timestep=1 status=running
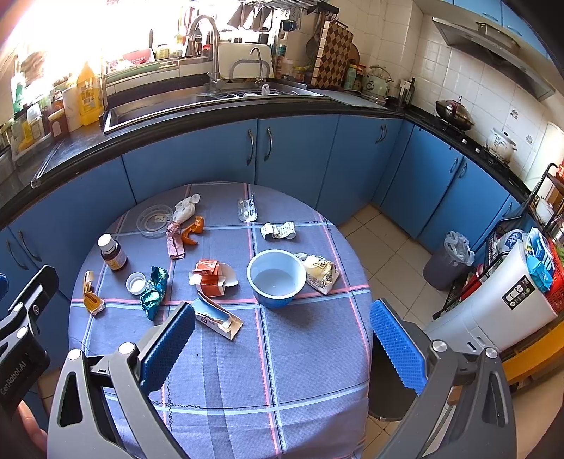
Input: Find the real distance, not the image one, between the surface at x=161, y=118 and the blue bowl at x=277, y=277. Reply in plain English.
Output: I get 44.9 centimeters.
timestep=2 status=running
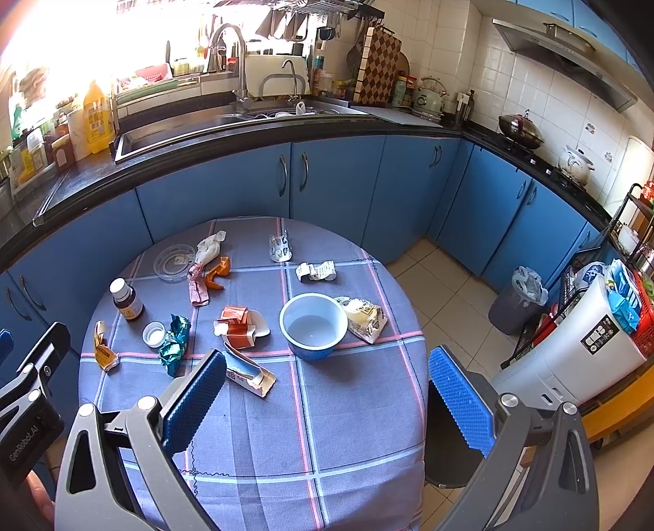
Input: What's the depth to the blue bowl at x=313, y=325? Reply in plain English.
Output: It's 37.2 centimeters away.
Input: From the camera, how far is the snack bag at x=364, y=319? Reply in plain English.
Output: 36.3 centimeters or so.
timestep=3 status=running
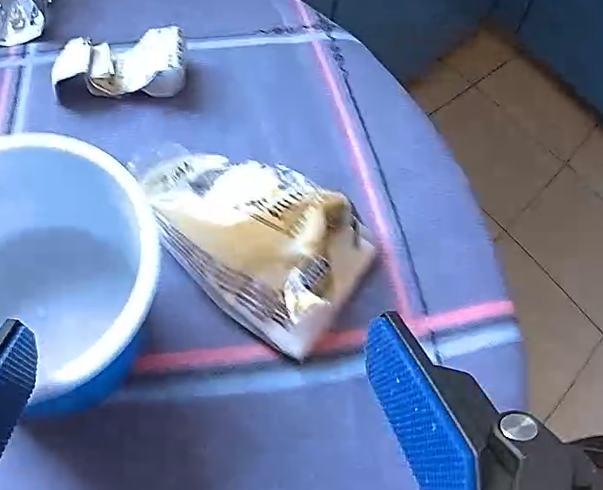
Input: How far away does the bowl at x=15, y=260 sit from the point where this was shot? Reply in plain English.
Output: Somewhere near 18.1 centimeters.
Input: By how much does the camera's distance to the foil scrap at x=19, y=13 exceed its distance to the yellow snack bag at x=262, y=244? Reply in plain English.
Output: The gap is 6.9 centimeters.
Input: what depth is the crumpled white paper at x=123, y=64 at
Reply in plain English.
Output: I'd estimate 23.6 centimeters.
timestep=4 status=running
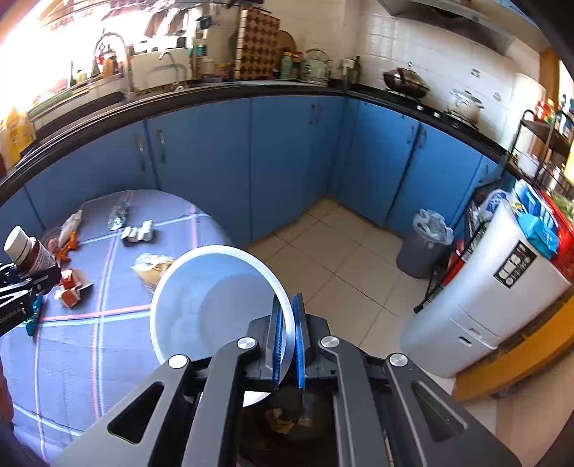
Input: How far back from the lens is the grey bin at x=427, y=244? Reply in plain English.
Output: 93.0 centimeters from the camera.
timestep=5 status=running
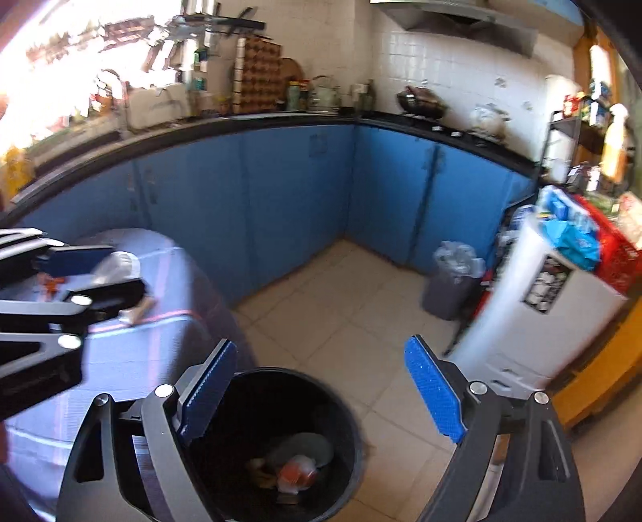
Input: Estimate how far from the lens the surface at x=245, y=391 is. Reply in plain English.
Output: Around 32.3 centimeters.
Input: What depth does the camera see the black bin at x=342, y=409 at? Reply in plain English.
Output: About 26.9 centimeters.
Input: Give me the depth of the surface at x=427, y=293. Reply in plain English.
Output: Close to 114.6 centimeters.
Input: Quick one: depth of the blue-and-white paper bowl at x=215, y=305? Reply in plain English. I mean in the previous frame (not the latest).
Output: The blue-and-white paper bowl at x=215, y=305 sits about 14.2 centimeters away.
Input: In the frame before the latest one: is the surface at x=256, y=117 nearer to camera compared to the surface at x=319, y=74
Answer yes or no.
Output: yes
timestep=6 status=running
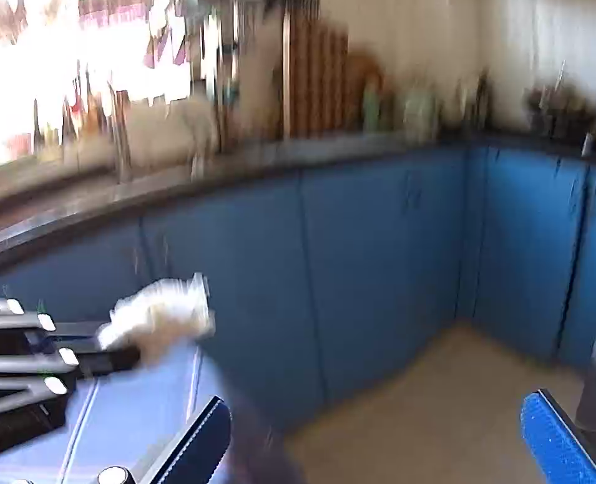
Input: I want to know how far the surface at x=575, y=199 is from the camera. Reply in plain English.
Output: Roughly 93.9 centimeters from the viewpoint.
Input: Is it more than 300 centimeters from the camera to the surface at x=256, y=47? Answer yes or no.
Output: no
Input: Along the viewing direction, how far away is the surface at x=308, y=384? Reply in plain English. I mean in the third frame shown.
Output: Looks like 18.0 centimeters.
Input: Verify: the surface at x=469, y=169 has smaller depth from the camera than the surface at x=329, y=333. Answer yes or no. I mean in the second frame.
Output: no
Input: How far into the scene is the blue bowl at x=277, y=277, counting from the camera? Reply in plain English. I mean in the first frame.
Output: It's about 37.2 centimeters away.
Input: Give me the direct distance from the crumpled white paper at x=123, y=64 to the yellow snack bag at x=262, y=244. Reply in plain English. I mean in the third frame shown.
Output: Looks like 12.6 centimeters.
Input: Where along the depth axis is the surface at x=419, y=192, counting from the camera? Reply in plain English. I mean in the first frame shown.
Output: 121.6 centimeters, roughly.
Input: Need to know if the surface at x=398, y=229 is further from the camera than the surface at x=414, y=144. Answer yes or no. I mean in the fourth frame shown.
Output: yes
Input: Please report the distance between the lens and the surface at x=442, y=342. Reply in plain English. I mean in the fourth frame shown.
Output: The camera is 61.6 centimeters from the surface at x=442, y=342.
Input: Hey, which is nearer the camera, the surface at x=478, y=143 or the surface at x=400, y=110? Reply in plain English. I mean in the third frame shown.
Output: It looks like the surface at x=400, y=110 is nearer.
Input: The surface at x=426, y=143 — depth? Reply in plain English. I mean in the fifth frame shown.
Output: That's 96.3 centimeters.
